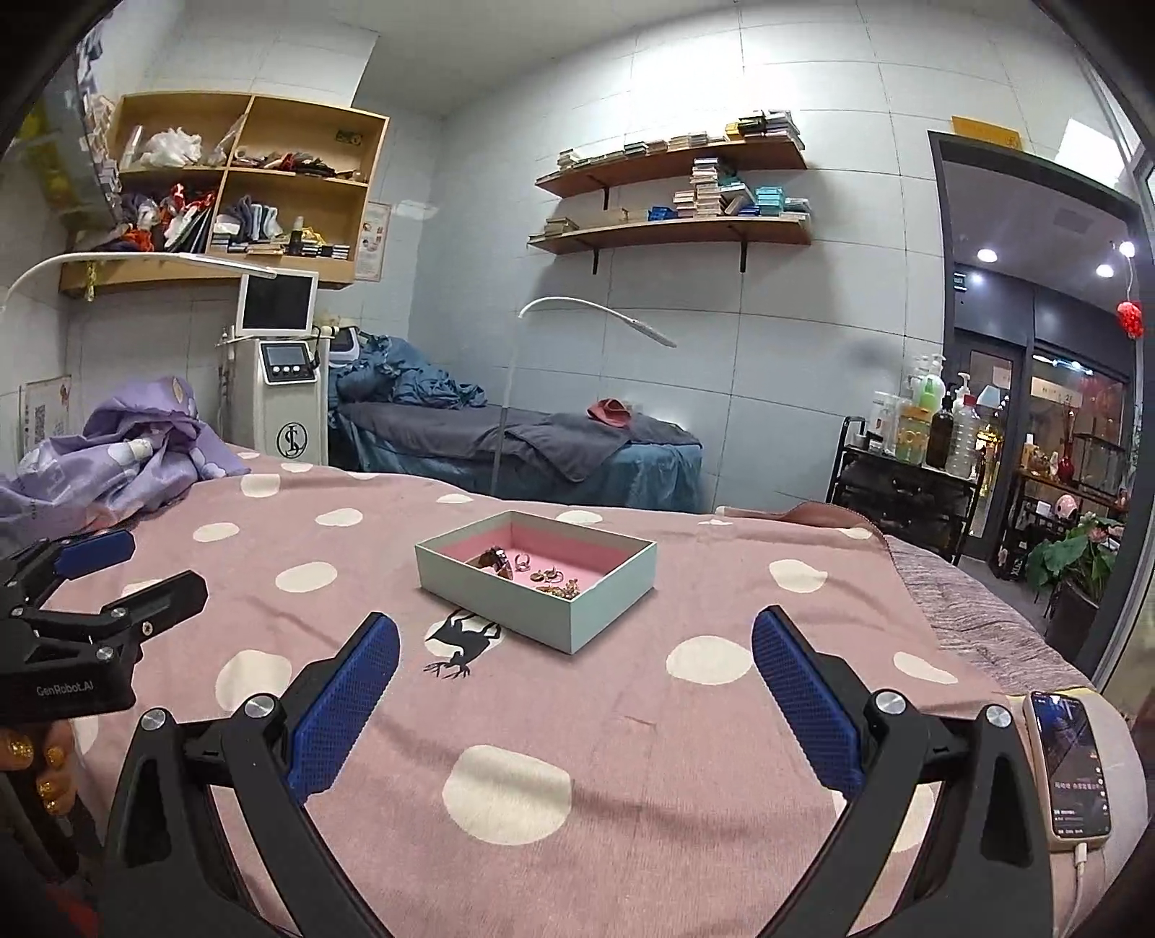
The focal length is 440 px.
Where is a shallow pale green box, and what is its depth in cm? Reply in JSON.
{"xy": [559, 623], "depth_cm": 33.3}
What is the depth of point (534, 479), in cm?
114.1
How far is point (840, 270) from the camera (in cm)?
115.2
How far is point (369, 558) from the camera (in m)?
0.476
